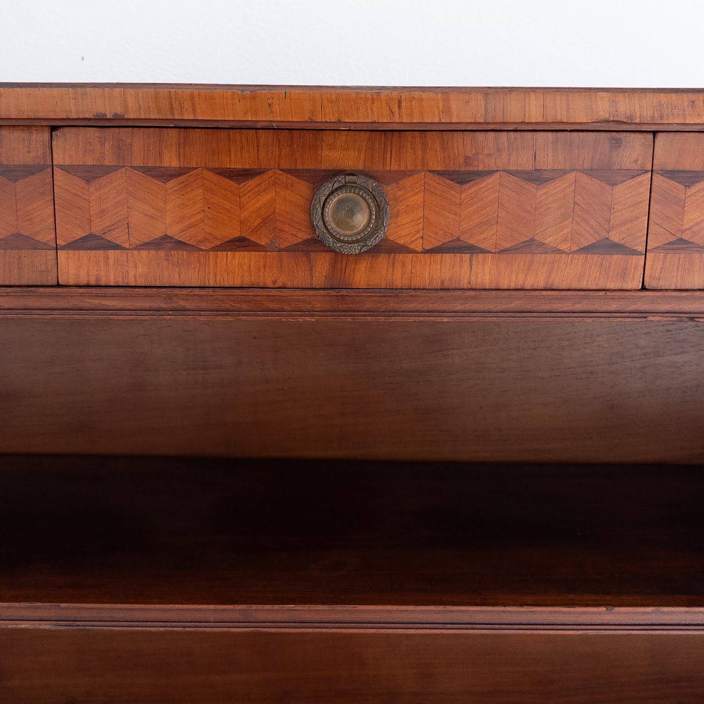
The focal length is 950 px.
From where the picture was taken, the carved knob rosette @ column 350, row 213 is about 0.645 metres away.
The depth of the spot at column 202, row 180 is 0.650 metres.
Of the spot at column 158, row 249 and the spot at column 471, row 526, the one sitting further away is the spot at column 471, row 526.
